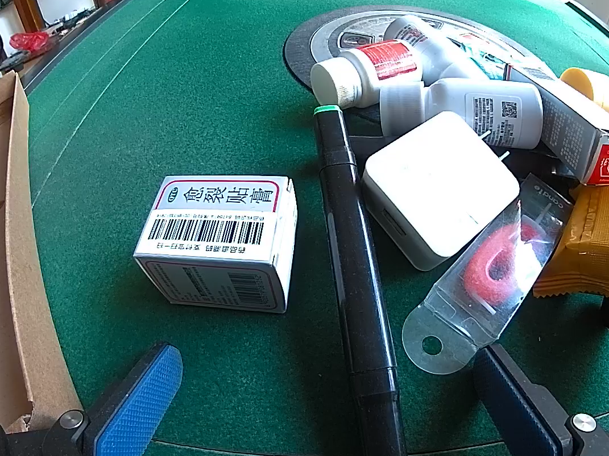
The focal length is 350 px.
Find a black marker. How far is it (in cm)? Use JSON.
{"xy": [361, 317], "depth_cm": 10.2}
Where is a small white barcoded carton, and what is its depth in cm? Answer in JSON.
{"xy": [216, 239], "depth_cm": 9.7}
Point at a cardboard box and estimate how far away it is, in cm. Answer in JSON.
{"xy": [583, 134], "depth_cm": 11.1}
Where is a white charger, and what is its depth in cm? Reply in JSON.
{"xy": [438, 183], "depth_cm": 11.8}
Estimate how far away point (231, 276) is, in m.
0.10
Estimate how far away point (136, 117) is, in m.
0.19
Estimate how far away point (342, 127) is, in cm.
13.6
